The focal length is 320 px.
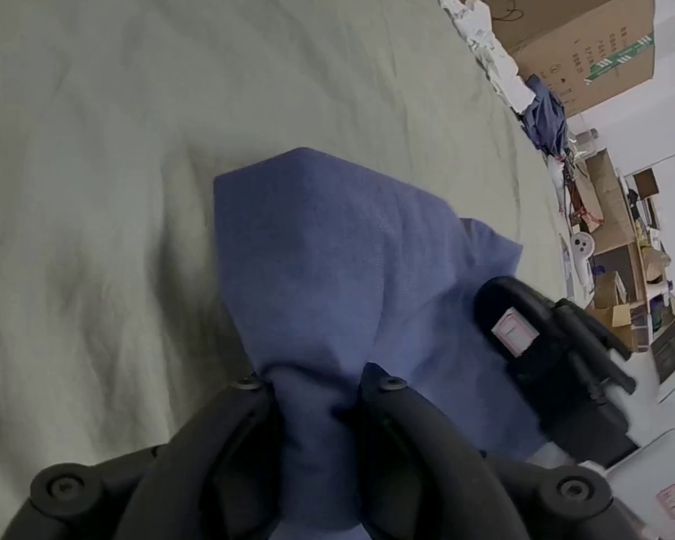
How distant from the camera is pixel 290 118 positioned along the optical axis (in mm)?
161

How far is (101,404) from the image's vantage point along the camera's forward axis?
0.276ft

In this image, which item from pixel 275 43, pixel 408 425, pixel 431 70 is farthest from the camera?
pixel 431 70

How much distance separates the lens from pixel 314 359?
9.9 centimetres

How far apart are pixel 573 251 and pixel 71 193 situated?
2.849ft

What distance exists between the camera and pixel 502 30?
20.97 inches

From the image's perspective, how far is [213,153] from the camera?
0.13 meters

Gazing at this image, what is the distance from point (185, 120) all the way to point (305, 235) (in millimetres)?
83

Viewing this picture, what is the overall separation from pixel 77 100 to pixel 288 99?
0.376 ft

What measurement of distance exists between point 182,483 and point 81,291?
0.254ft

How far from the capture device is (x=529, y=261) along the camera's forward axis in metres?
0.37

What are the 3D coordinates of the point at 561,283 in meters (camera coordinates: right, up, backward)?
(0.405, -0.035, -0.482)

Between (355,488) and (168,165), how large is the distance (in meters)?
0.14

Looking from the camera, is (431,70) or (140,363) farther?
(431,70)

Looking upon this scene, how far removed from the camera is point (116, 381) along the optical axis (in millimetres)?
89

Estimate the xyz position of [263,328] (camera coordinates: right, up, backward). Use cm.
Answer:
(-2.5, -2.0, -10.3)

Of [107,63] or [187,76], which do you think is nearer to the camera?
[107,63]

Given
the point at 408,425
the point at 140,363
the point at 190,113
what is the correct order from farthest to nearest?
the point at 190,113 > the point at 140,363 > the point at 408,425

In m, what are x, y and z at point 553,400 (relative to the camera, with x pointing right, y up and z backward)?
(0.108, -0.069, -0.128)

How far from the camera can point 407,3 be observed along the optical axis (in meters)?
0.35

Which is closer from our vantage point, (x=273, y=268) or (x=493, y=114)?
(x=273, y=268)

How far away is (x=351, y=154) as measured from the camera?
18.6 centimetres

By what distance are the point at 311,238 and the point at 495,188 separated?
0.32m
